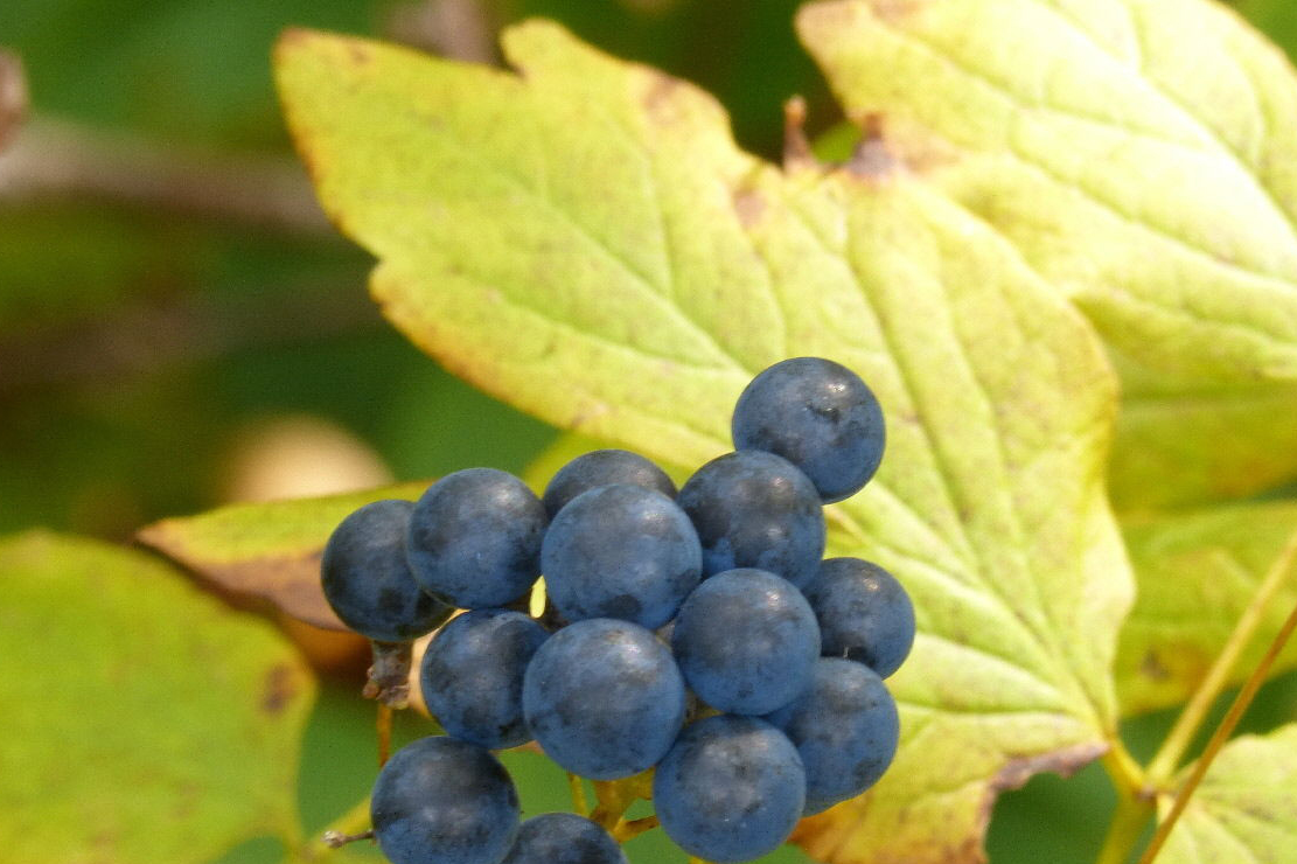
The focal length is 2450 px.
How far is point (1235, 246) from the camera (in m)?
0.17
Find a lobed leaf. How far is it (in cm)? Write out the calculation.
Position in the image: (719, 288)
Opposite edges: (292, 36), (1111, 695)
Apparent span = √((1111 - 292)² + (695 - 36)²) = 1051 px
Physical span ≈ 6.9 cm
Distance from the camera = focal length × physical span / apparent span = 2450 × 6.9 / 1051 = 16.1 cm
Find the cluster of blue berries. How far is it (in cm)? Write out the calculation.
Position in the image: (632, 652)
Opposite edges: (374, 803), (884, 452)
Apparent span = √((884 - 374)² + (803 - 452)²) = 619 px
Physical span ≈ 3.3 cm
Distance from the camera = focal length × physical span / apparent span = 2450 × 3.3 / 619 = 13.1 cm
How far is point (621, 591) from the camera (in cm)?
12.7
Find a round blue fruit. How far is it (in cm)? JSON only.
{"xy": [604, 698], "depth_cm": 12.4}
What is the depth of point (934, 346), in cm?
16.1
